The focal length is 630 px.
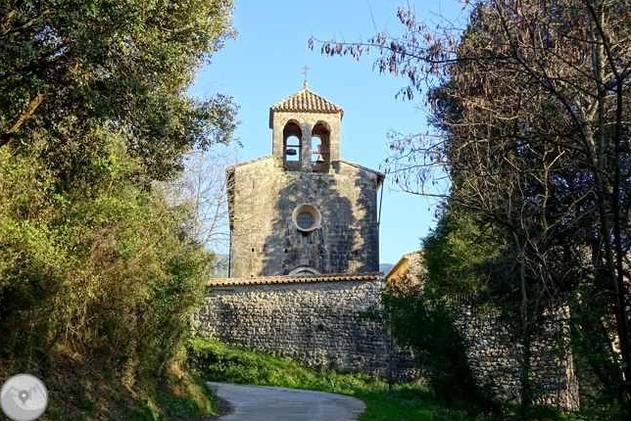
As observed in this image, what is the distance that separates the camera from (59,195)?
8620mm

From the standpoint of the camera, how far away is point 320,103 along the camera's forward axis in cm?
2914

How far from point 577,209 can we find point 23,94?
27.5ft

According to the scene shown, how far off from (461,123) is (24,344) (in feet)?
19.4

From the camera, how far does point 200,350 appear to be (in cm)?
2051

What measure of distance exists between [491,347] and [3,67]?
11.0 meters

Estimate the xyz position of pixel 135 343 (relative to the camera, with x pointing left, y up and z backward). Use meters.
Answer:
(3.15, -2.32, -10.96)

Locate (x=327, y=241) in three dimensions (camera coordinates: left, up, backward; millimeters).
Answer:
(-546, -1377, -27873)

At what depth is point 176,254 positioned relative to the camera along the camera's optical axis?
40.2 ft

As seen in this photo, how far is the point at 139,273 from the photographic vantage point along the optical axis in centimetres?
1027

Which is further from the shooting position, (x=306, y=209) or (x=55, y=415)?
(x=306, y=209)

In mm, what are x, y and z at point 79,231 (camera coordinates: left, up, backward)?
(3360, -301, -8925)

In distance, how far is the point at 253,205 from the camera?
2779 centimetres

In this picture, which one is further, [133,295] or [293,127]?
[293,127]

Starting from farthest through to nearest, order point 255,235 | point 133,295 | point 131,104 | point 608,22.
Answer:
point 255,235, point 133,295, point 131,104, point 608,22

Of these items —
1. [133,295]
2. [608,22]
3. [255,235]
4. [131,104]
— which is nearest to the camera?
[608,22]

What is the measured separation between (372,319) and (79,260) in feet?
18.8

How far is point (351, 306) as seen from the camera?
21.1 m

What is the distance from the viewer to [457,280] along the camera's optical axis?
52.5ft

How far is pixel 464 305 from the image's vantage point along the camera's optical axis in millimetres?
13295

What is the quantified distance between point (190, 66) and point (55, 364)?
4.89 meters

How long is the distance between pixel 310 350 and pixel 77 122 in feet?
46.3

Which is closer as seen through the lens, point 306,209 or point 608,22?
point 608,22
